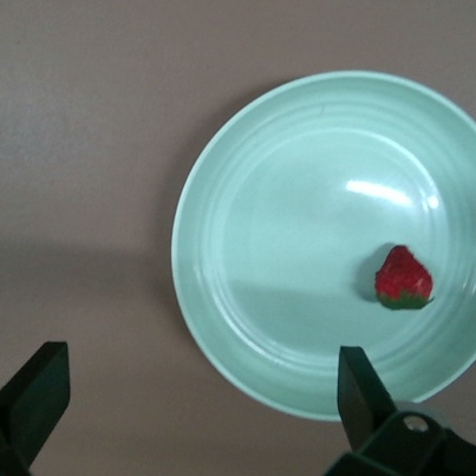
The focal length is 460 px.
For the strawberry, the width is 0.031m.
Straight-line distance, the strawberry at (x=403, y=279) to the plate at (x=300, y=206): 0.070m.
